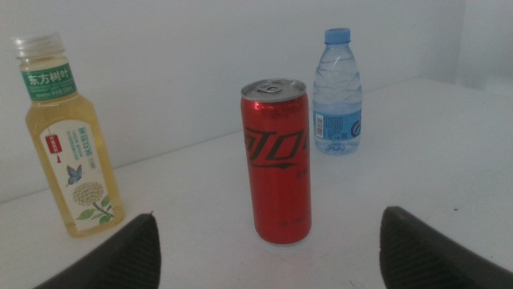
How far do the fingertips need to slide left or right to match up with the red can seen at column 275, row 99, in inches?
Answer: 0.4 inches to the right
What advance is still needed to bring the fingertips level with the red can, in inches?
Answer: 6.6 inches
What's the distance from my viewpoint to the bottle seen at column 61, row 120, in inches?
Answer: 13.1 inches
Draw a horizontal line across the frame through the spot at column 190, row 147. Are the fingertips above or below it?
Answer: below
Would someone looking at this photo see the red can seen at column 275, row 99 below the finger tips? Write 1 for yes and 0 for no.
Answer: 0
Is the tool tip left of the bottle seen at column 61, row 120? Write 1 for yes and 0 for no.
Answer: 0
